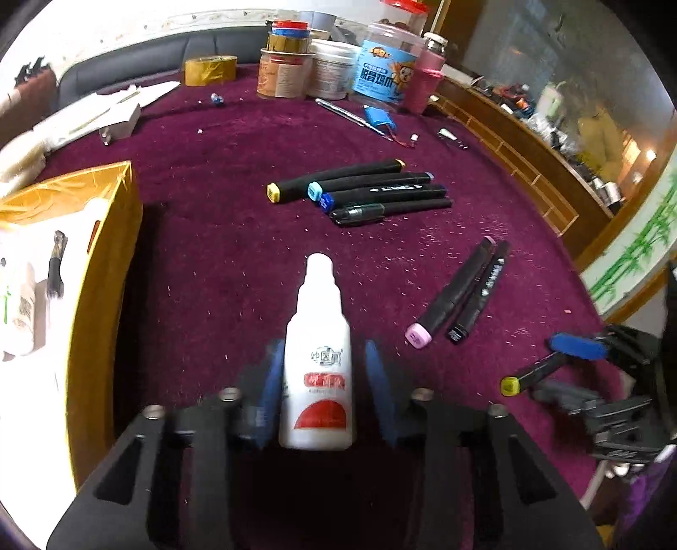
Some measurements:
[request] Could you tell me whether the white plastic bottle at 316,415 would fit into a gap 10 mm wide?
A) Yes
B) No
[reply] B
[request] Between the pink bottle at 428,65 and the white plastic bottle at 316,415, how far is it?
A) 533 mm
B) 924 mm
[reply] A
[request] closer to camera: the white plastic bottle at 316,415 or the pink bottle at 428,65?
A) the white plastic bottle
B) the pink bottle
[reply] A
